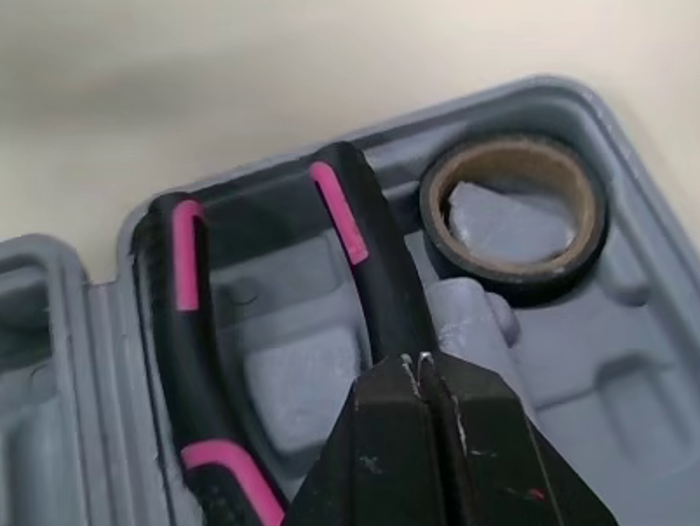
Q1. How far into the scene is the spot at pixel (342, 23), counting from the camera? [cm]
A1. 20.8 cm

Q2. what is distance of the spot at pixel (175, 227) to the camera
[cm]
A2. 15.3 cm

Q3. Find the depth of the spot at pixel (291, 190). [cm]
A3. 16.5 cm

